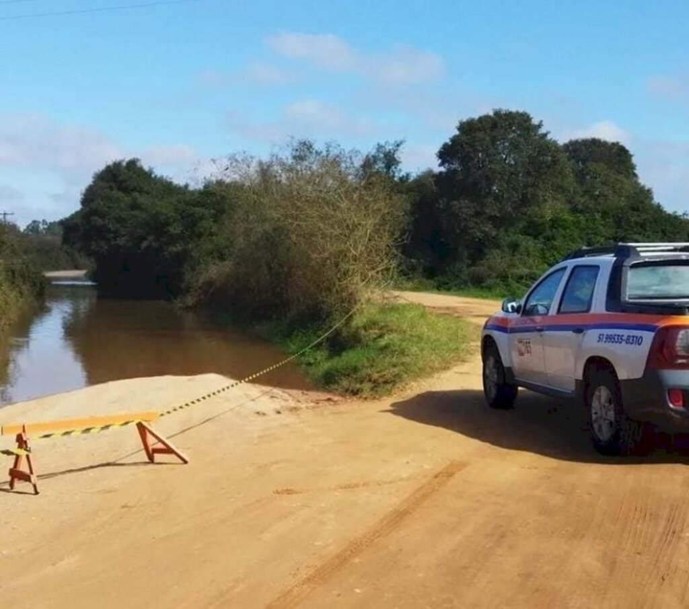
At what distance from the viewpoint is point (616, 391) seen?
8.30 m

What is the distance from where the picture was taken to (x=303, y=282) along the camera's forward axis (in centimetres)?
2891

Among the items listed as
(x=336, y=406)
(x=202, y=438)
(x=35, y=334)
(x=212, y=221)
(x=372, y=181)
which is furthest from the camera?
(x=212, y=221)

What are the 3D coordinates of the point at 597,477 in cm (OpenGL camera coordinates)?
(208, -142, -779)

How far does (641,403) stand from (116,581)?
4.48 metres

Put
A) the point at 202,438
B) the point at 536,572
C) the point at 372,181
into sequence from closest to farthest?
the point at 536,572, the point at 202,438, the point at 372,181

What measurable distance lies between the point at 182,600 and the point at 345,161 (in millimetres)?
25008

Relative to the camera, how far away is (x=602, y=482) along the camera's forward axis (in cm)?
761

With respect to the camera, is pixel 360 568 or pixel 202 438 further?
pixel 202 438

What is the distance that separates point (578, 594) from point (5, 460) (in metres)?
7.56

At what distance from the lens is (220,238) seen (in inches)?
1729

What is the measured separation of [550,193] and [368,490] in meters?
38.3

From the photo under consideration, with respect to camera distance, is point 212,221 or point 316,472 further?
point 212,221

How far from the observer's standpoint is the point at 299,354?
2338cm

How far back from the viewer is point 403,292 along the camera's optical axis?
30281 mm

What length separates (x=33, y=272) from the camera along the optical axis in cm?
5175

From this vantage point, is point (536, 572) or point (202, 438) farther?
point (202, 438)

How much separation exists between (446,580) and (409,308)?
1720 cm

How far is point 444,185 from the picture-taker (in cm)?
4591

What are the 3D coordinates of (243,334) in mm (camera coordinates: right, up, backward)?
(-3515, -1035, -33094)

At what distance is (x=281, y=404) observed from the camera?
13812 mm

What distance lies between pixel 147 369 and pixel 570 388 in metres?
16.0

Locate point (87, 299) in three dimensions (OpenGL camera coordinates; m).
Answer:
(-15.93, 0.29, -58.78)
